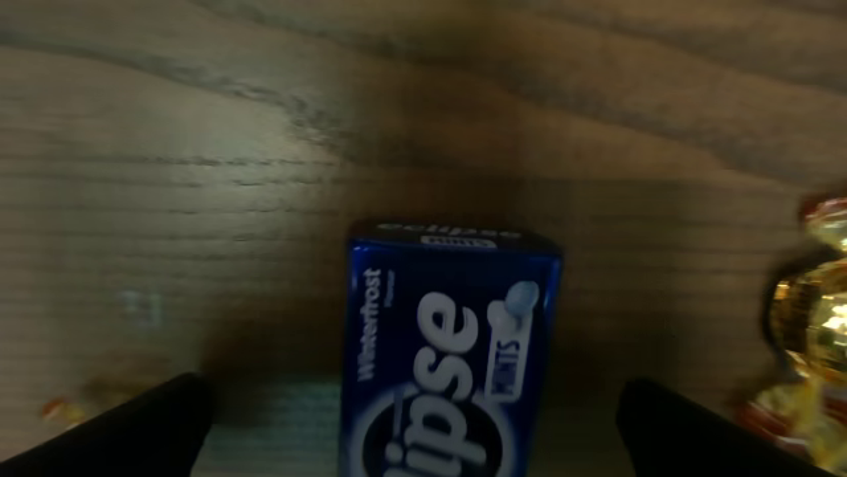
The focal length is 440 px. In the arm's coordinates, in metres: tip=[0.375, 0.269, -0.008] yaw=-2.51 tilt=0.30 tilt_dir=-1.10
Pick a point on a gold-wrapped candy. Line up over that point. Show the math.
Gold-wrapped candy: at (810, 325)
Going straight down, the gripper lands at: (422, 375)
Gap right in the picture ~ 0.085 m
Gap up in the picture ~ 0.015 m
Picture right, in the arm's axes = (cos(yaw), sin(yaw)) = (cos(-2.51), sin(-2.51)) = (-0.807, -0.590)
Picture up, in the arm's axes = (-sin(yaw), cos(yaw)) = (0.590, -0.807)
Move = gap right * picture right + gap up * picture up = 0.085 * (-0.807, -0.590) + 0.015 * (0.590, -0.807) = (-0.060, -0.062) m
New position = tip + move = (0.375, 0.269) + (-0.060, -0.062) = (0.315, 0.207) m
Length of the move = sqrt((-0.060)**2 + (-0.062)**2) = 0.086 m
Lined up to begin with (within 0.02 m)? 0.086 >= 0.02, so no
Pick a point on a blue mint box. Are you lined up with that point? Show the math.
Blue mint box: at (450, 350)
Going straight down, the gripper lands at: (422, 375)
Gap right in the picture ~ 0.004 m
Gap up in the picture ~ 0.017 m
Picture right, in the arm's axes = (cos(yaw), sin(yaw)) = (cos(-2.51), sin(-2.51)) = (-0.807, -0.590)
Picture up, in the arm's axes = (-sin(yaw), cos(yaw)) = (0.590, -0.807)
Move = gap right * picture right + gap up * picture up = 0.004 * (-0.807, -0.590) + 0.017 * (0.590, -0.807) = (0.007, -0.016) m
New position = tip + move = (0.375, 0.269) + (0.007, -0.016) = (0.382, 0.253) m
Length of the move = sqrt(0.007**2 + (-0.016)**2) = 0.017 m
Lined up (within 0.02 m)? 0.017 < 0.02, so yes
